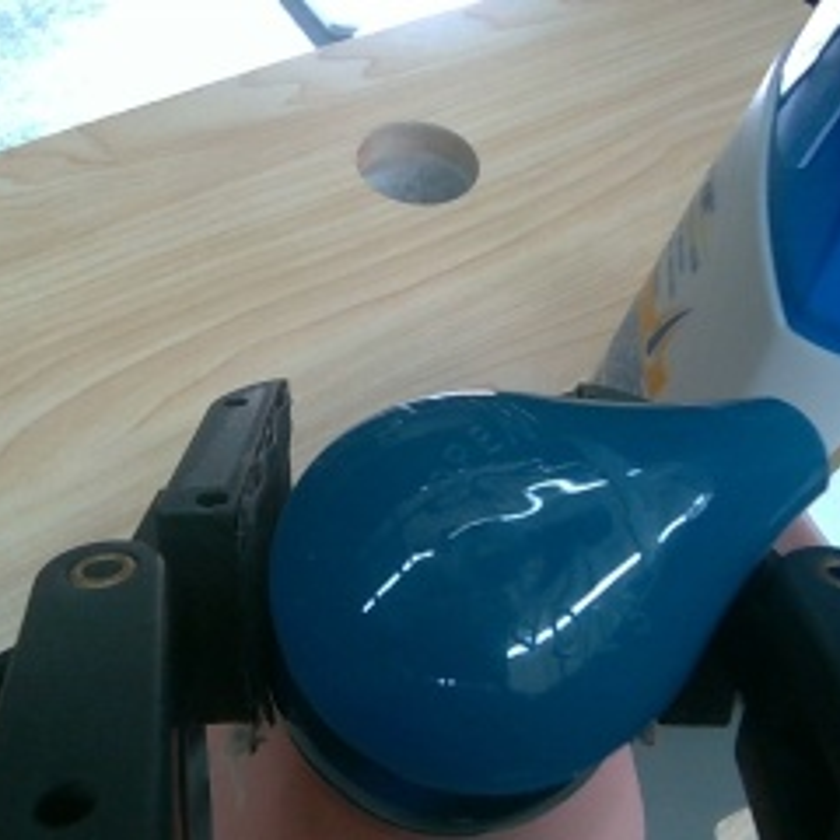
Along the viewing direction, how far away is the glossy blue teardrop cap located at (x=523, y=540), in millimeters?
It's 72 millimeters away.
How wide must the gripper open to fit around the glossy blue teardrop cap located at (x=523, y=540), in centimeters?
Probably around 4.6 centimeters.
